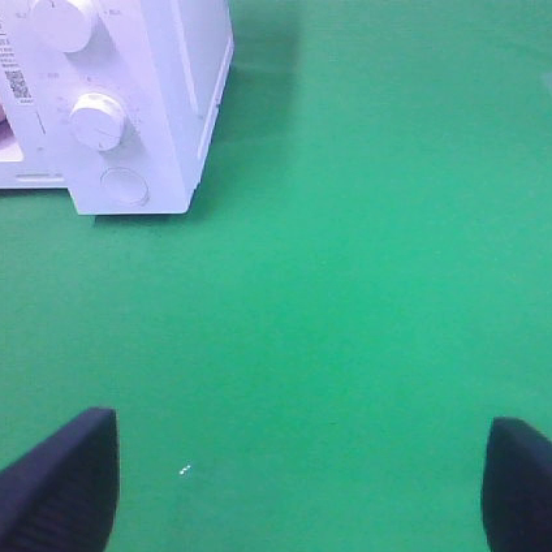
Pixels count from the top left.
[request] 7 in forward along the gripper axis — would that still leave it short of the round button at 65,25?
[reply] yes
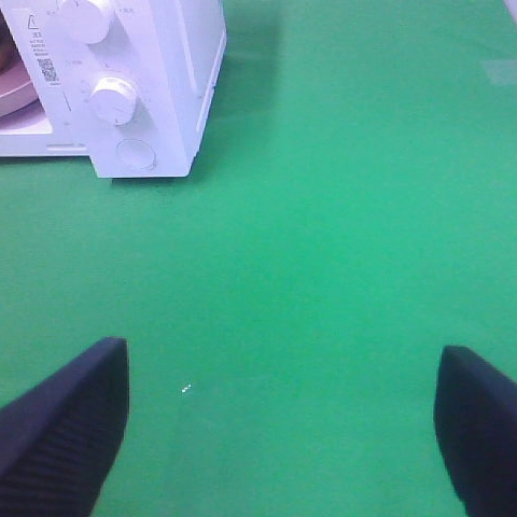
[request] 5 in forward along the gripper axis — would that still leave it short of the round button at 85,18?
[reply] yes
